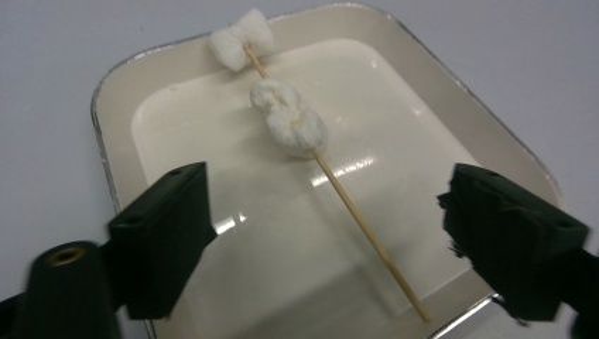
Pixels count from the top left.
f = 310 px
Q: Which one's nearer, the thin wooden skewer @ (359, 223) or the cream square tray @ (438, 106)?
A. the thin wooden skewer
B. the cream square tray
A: A.
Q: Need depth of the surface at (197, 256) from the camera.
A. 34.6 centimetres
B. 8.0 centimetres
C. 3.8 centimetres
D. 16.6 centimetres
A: B.
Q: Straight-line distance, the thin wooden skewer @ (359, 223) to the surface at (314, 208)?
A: 1.9 centimetres
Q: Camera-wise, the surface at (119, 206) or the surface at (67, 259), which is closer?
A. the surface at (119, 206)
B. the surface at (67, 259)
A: B.
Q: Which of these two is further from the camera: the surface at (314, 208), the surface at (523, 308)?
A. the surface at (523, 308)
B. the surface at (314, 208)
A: B.
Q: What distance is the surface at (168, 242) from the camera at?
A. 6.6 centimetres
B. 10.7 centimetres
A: A.
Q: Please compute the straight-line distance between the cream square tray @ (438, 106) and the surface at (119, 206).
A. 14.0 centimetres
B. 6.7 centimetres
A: A.
